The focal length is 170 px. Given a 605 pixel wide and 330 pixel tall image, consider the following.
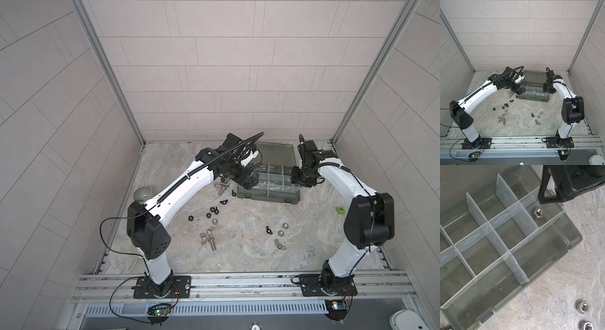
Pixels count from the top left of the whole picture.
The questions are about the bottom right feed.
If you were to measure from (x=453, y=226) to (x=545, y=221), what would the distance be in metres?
0.206

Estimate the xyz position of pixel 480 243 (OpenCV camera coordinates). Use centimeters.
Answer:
(-9.0, -0.7, 35.0)

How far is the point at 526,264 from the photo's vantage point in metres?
0.362

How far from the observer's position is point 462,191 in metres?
0.375

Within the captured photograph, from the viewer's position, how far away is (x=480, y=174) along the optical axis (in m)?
0.402

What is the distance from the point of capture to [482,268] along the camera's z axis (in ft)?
1.088

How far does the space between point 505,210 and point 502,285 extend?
0.451 feet

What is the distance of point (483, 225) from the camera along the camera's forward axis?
0.304 m

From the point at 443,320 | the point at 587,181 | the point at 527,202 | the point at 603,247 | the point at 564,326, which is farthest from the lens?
the point at 603,247

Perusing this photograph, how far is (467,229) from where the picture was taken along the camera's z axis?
34.9cm

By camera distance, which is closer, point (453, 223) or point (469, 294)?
point (469, 294)

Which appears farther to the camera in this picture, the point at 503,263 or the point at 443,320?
the point at 503,263

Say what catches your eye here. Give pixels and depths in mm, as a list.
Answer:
- smoky grey organizer box [533, 274]: 352 mm

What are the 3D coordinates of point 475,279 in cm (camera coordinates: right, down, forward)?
(-8.5, 5.4, 28.0)

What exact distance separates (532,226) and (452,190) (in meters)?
0.189

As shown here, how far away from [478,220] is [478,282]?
12.0 cm

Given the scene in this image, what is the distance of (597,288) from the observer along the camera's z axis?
1.289 ft

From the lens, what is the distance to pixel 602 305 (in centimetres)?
38.2
